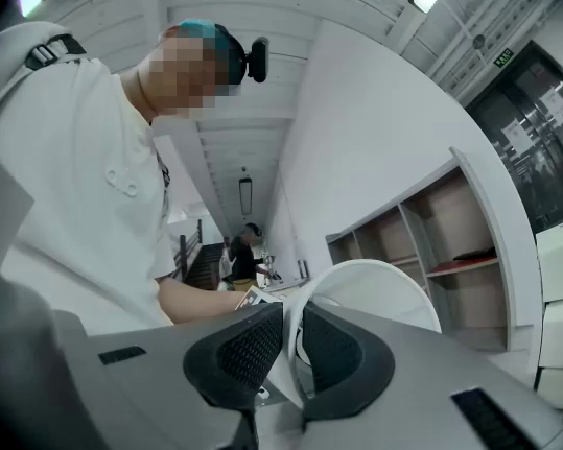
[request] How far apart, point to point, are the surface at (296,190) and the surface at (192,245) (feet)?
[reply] 14.7
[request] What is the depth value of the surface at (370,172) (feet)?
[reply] 2.6
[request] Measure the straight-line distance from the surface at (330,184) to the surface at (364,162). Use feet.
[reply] 1.3
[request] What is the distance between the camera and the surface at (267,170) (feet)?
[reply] 9.2
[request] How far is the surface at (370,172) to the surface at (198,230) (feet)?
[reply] 19.3
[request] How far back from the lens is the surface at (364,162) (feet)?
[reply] 2.7
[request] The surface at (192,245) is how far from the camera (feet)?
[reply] 16.2
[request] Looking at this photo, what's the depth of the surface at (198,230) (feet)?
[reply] 18.0
